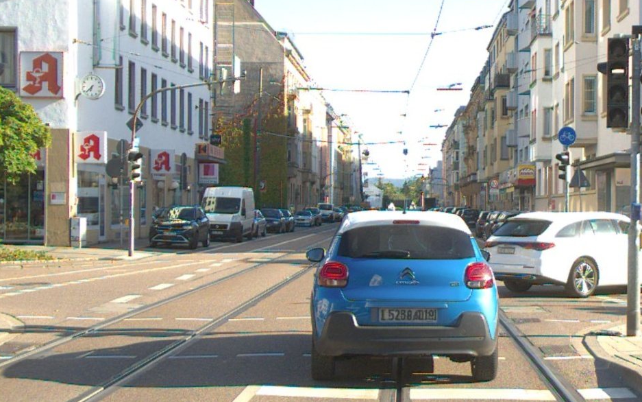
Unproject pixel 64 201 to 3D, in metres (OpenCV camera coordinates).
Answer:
(-8.90, 0.00, 39.90)

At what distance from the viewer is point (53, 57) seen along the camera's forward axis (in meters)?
39.8

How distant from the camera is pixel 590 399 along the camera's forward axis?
29.6ft

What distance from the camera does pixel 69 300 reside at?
18.9 m

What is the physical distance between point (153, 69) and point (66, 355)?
41.4 meters

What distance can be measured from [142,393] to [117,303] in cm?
911

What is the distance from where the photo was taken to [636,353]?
37.8 feet

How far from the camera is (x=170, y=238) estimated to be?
42.7 metres

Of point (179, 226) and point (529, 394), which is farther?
point (179, 226)

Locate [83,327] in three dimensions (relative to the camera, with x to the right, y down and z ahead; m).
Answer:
(-3.09, 1.58, 14.96)

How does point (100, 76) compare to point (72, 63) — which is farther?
point (100, 76)

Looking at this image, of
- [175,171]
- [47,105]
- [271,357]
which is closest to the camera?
[271,357]

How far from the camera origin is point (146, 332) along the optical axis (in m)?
14.1

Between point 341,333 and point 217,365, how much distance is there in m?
2.08

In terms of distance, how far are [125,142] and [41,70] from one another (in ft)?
12.4

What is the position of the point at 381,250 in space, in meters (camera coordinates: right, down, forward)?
(0.60, 0.47, 10.98)

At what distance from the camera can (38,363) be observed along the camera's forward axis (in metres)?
11.5

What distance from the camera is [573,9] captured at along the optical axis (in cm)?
4846

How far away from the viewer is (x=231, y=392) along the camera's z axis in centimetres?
940

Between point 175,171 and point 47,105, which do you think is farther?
point 175,171

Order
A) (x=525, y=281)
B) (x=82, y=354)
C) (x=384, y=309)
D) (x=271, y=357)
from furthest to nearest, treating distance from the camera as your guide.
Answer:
(x=525, y=281)
(x=82, y=354)
(x=271, y=357)
(x=384, y=309)

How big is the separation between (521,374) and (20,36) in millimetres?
32769

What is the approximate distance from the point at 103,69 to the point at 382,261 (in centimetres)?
3593
